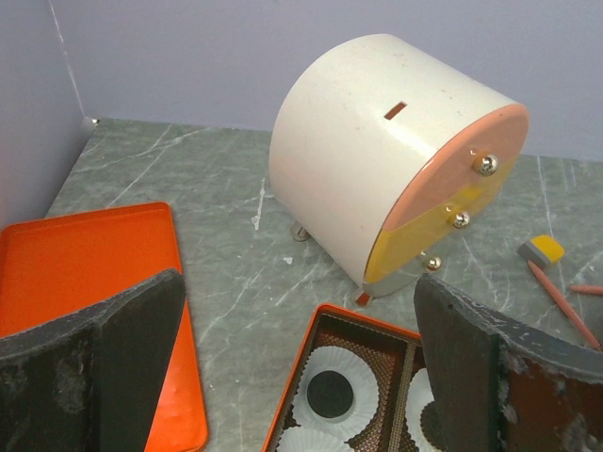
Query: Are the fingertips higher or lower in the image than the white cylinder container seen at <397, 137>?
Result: lower
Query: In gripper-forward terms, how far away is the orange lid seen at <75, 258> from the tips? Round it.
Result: 20 cm
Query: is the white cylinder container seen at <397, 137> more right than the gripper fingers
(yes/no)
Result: yes
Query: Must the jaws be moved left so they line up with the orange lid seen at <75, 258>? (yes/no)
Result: yes
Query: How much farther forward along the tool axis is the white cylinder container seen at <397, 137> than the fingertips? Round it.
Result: 19 cm
